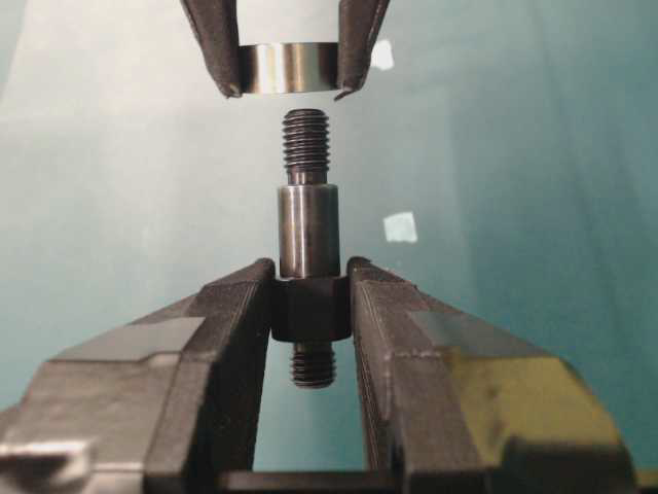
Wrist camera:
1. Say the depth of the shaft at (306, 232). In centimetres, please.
15.8 centimetres
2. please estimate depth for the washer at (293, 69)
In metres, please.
0.131 metres
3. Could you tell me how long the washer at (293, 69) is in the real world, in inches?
0.8 inches
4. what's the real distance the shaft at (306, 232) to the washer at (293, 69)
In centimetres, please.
4.1 centimetres
